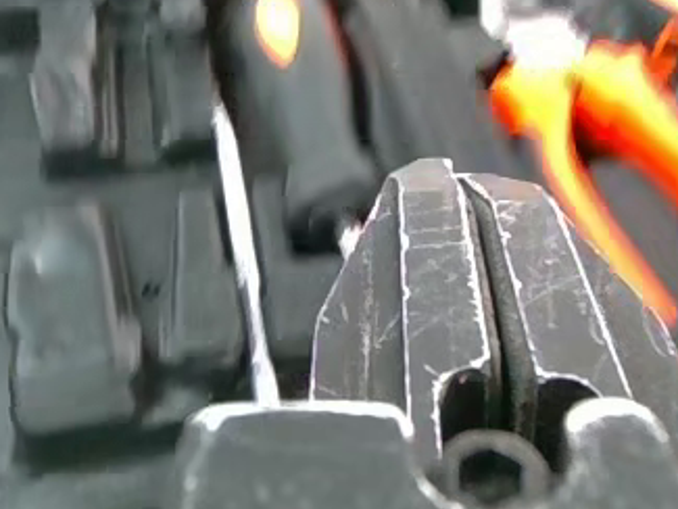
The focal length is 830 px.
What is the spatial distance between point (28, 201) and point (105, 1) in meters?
0.06

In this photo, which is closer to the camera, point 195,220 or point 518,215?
point 518,215

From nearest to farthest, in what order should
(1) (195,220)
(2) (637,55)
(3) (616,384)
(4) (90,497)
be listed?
1. (3) (616,384)
2. (4) (90,497)
3. (1) (195,220)
4. (2) (637,55)

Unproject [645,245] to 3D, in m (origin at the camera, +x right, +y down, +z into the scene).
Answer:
(0.067, -0.002, 0.176)

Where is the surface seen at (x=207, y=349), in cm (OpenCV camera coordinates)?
(-2.4, 1.7, 15.6)

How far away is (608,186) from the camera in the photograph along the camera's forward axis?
0.614 feet

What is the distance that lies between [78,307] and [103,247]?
0.049 ft

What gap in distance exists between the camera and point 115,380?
152 millimetres

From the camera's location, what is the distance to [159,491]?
0.498 ft

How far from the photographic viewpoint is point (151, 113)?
20.7 centimetres

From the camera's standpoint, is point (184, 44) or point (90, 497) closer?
point (90, 497)

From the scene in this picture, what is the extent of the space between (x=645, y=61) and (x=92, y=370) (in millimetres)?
159

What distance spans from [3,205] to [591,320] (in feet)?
0.54

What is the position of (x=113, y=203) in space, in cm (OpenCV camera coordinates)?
(-5.2, -1.2, 19.5)

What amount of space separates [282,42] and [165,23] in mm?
37

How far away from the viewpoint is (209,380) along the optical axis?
0.15 metres

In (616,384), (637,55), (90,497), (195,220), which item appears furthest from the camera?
(637,55)

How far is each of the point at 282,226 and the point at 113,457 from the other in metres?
0.06

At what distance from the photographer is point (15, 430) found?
0.15 m

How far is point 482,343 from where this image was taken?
64 millimetres

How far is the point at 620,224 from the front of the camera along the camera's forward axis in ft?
0.59

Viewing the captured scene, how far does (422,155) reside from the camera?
0.595 ft

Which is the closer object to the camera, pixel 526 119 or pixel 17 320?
pixel 17 320
